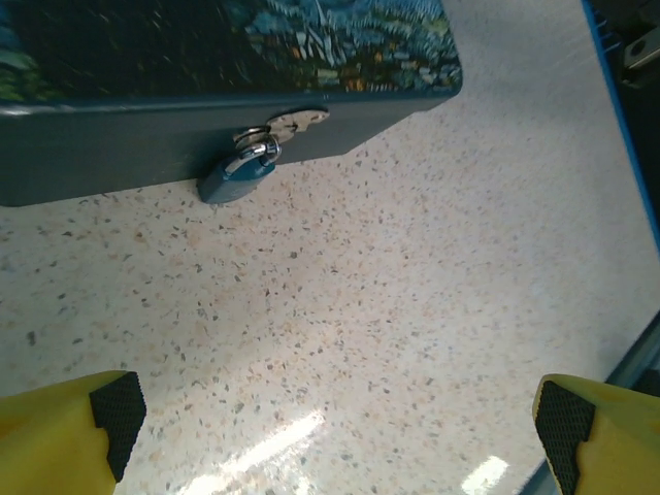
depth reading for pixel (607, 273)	41.2 cm.
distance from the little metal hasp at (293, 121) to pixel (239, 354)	9.7 cm.
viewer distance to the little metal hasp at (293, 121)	12.7 cm.
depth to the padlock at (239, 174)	15.1 cm.
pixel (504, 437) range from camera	26.1 cm.
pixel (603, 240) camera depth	42.1 cm.
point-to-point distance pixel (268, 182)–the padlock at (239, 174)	4.0 cm.
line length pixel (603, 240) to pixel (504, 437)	27.2 cm.
